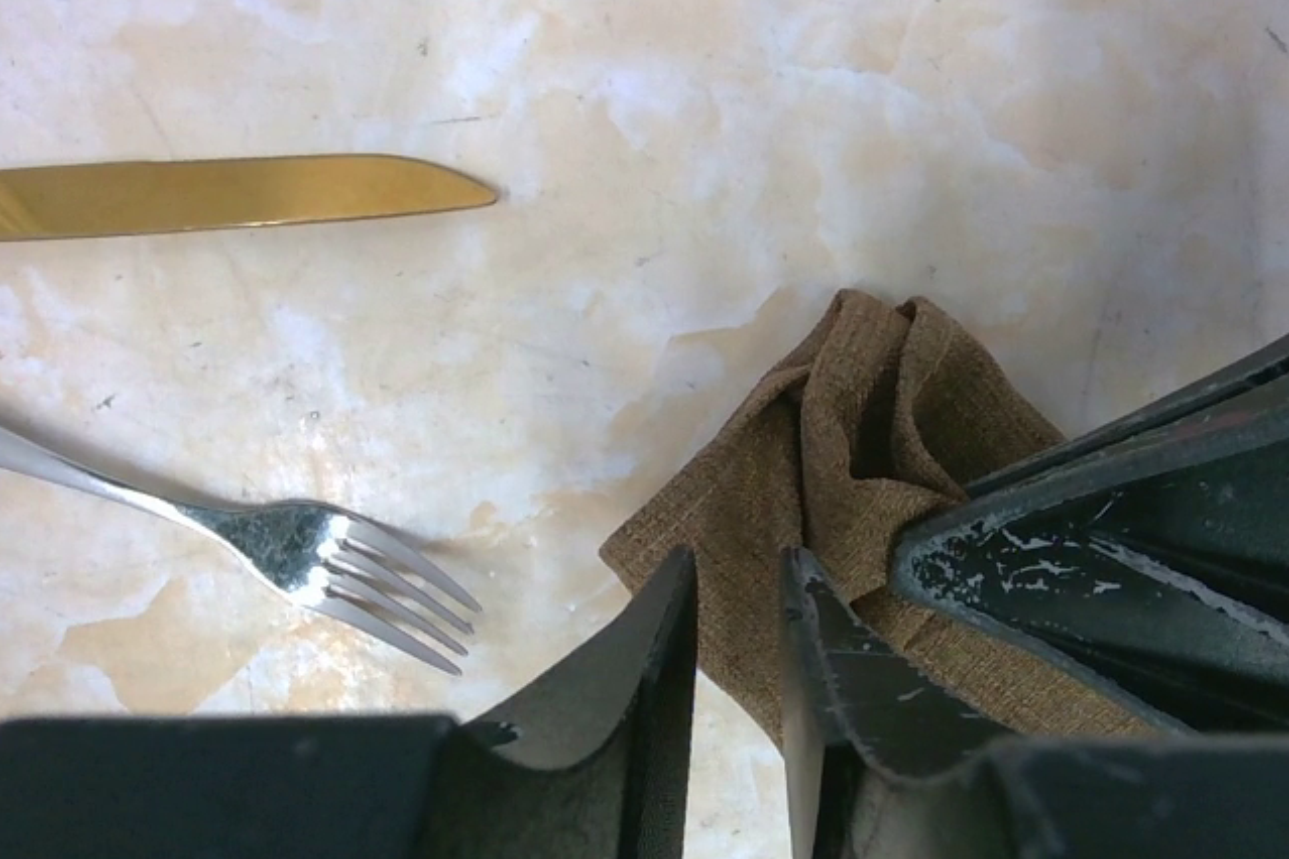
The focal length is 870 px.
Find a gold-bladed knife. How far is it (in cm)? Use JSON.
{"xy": [216, 194], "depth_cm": 17.9}
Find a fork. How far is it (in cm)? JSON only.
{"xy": [329, 559], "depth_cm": 19.1}
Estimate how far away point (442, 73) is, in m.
0.180
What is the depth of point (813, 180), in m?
0.186
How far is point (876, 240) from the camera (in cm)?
18.8
